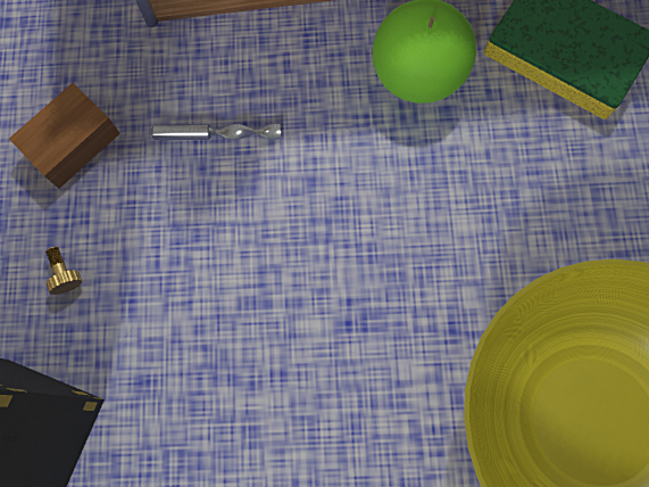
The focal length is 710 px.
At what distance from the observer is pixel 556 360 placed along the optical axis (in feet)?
1.613

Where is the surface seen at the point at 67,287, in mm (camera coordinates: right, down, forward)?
(-184, 31, 499)

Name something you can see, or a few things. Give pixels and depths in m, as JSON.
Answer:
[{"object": "bowl", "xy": [610, 413], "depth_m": 0.484}, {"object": "sponge", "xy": [571, 46], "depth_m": 0.526}]

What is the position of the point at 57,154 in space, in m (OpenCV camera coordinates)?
(-0.195, -0.065, 0.503)

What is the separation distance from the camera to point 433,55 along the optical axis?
0.482 meters

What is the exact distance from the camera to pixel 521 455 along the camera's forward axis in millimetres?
473

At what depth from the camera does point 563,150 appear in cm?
53.3

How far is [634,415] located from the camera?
484 mm

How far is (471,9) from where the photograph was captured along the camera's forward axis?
0.563 metres

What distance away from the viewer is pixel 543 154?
53.3 cm

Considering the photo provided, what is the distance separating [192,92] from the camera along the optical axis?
1.794ft

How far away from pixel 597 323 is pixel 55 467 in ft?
1.199

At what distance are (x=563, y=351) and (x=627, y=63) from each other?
214 mm

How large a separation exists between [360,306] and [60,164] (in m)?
0.241
